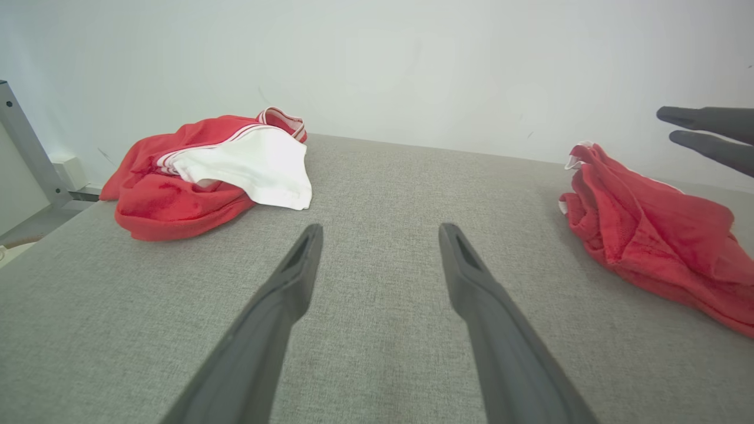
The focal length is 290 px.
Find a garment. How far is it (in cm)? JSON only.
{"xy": [648, 235], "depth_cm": 21.5}
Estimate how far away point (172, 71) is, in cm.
60.4
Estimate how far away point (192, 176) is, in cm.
23.9
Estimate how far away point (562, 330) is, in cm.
20.3
